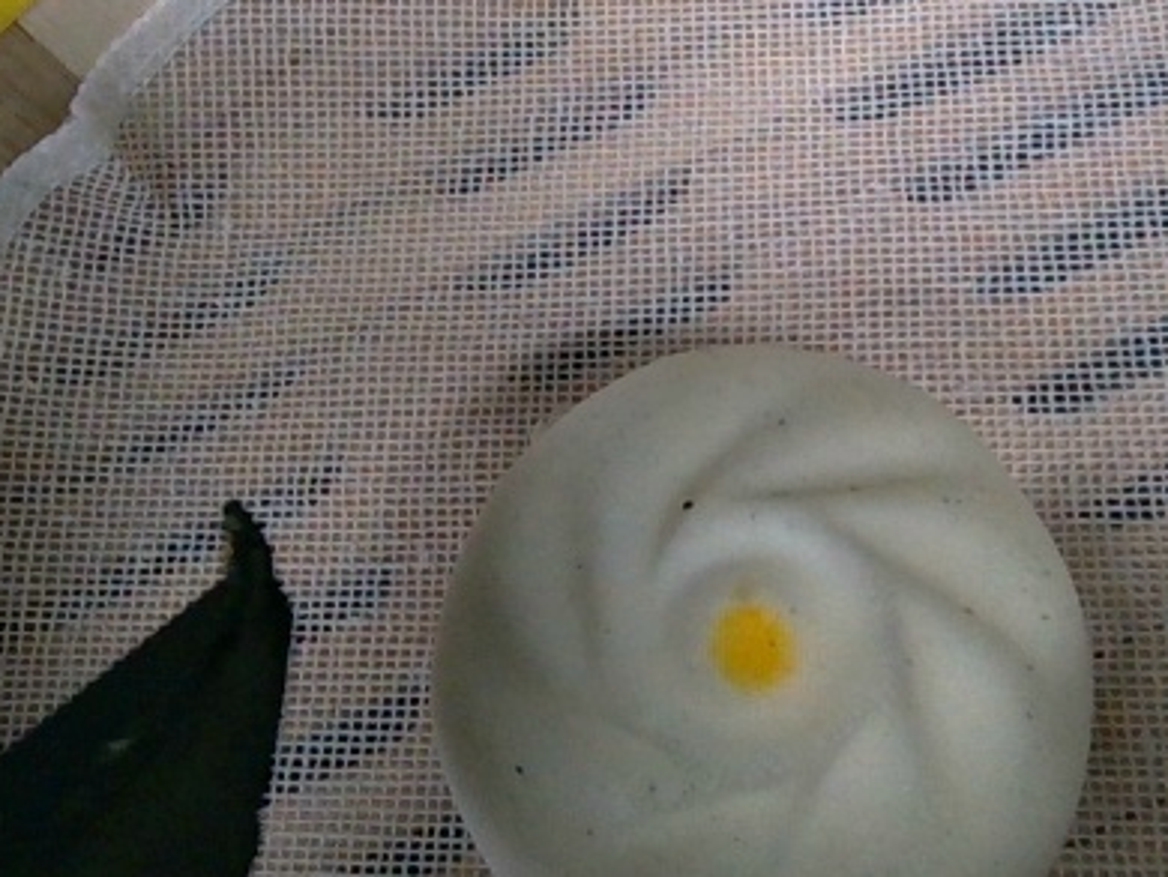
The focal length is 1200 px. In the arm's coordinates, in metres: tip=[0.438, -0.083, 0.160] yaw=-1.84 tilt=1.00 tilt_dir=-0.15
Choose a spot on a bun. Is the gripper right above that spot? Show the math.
Bun: pixel (753, 695)
Going straight down, the gripper lands at: (738, 601)
Gap right in the image ≈ 0.001 m
Gap up in the image ≈ -0.010 m
Image right, in the arm's axes = (cos(yaw), sin(yaw)) = (cos(-1.84), sin(-1.84)) = (-0.266, -0.964)
Image up, in the arm's axes = (-sin(yaw), cos(yaw)) = (0.964, -0.266)
Move = gap right · image right + gap up · image up = 0.001 · (-0.266, -0.964) + (-0.010) · (0.964, -0.266) = (-0.010, 0.002) m
Target = tip + move = (0.438, -0.083) + (-0.010, 0.002) = (0.428, -0.081) m
Length of the move = √((-0.010)² + 0.002²) = 0.010 m
Lined up (within 0.02 m)? 0.010 < 0.02, so yes
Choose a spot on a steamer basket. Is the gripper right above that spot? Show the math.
Steamer basket: pixel (10, 94)
Going straight down, the gripper lands at: (738, 601)
Gap right in the image ≈ -0.073 m
Gap up in the image ≈ 0.051 m
Image right, in the arm's axes = (cos(yaw), sin(yaw)) = (cos(-1.84), sin(-1.84)) = (-0.266, -0.964)
Image up, in the arm's axes = (-sin(yaw), cos(yaw)) = (0.964, -0.266)
Move = gap right · image right + gap up · image up = -0.073 · (-0.266, -0.964) + 0.051 · (0.964, -0.266) = (0.069, 0.057) m
Target = tip + move = (0.438, -0.083) + (0.069, 0.057) = (0.507, -0.026) m
Length of the move = √(0.069² + 0.057²) = 0.089 m
Lined up (within 0.02 m)? 0.089 ≥ 0.02, so no
